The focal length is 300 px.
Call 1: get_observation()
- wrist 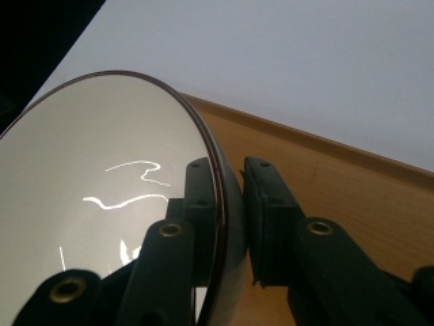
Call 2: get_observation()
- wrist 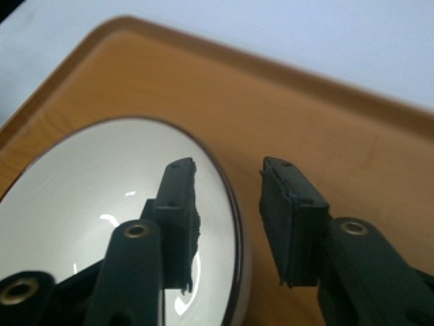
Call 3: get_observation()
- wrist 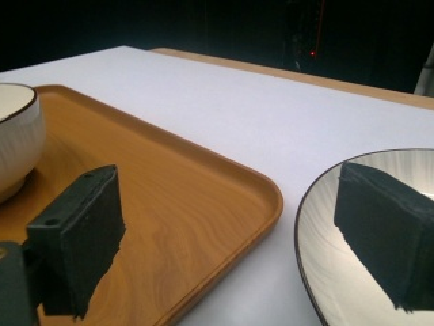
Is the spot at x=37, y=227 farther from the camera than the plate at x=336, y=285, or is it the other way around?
the plate at x=336, y=285
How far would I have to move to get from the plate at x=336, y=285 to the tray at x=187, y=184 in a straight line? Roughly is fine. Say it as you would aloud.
twelve centimetres
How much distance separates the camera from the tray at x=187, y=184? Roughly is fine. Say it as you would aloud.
twenty-one centimetres
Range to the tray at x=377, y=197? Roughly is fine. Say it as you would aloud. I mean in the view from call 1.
twenty-one centimetres
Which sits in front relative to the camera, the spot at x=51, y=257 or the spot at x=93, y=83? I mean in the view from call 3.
the spot at x=51, y=257
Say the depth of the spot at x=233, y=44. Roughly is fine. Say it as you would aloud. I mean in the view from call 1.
thirty-three centimetres
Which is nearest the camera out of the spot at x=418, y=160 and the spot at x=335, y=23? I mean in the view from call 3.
the spot at x=418, y=160
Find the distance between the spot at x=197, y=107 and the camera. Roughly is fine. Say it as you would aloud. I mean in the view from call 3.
thirty-four centimetres
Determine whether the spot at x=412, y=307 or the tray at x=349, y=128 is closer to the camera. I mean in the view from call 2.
the spot at x=412, y=307
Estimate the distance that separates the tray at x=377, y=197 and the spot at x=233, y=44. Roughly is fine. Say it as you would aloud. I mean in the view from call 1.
twenty-two centimetres
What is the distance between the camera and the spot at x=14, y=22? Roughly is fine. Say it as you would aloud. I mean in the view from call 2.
thirty-five centimetres
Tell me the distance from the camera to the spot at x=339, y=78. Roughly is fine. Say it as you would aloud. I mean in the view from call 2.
eighteen centimetres
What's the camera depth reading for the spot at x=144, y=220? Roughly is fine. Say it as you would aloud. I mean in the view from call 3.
eighteen centimetres
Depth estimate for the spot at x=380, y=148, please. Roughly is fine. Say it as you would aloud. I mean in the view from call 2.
fifteen centimetres
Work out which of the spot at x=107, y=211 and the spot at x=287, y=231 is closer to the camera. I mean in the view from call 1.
the spot at x=287, y=231
